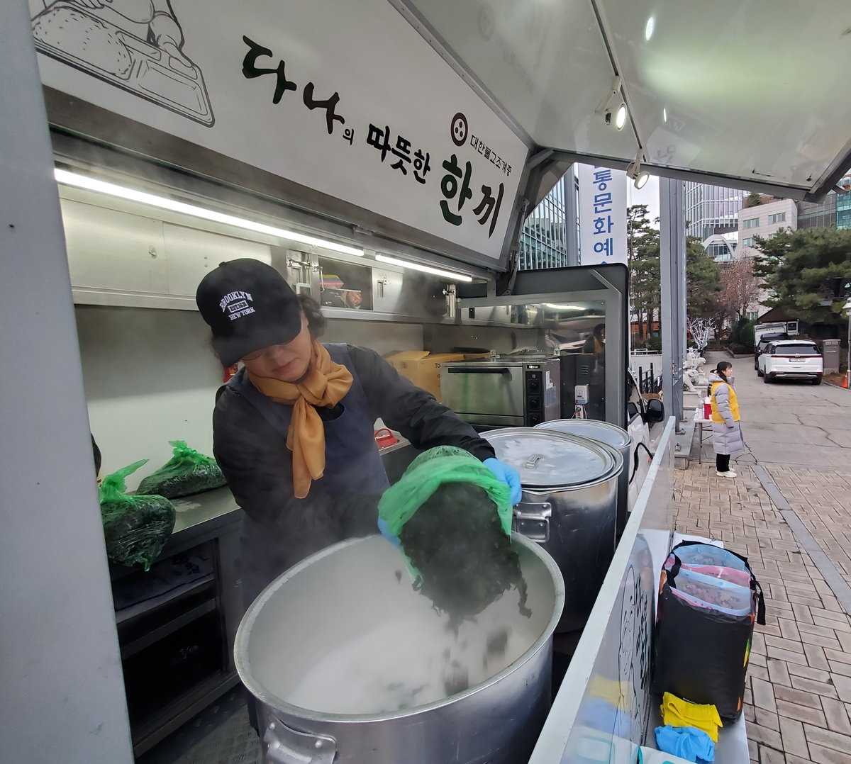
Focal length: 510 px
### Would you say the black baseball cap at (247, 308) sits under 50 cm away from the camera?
No.

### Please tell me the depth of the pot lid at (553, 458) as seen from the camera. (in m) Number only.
1.769

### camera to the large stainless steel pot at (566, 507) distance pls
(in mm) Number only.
1440

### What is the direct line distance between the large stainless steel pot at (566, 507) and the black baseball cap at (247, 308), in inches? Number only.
39.0

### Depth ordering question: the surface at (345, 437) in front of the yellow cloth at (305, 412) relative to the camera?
No.

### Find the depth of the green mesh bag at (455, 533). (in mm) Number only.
1118

